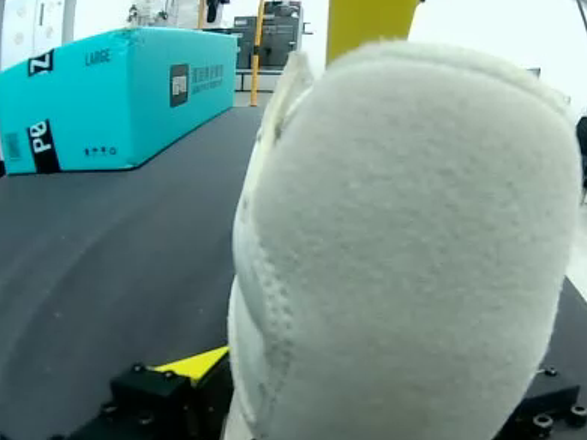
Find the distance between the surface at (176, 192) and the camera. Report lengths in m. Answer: Its depth is about 0.271 meters.
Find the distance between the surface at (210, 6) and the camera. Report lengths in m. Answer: Its depth is about 2.101 meters.
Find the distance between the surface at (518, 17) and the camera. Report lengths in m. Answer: Its depth is about 2.096 meters.
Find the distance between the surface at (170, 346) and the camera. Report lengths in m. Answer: Its depth is about 0.132 meters.
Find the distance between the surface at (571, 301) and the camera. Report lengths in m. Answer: Its depth is about 0.157 meters.
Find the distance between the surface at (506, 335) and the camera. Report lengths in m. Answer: Its depth is about 0.040 meters.
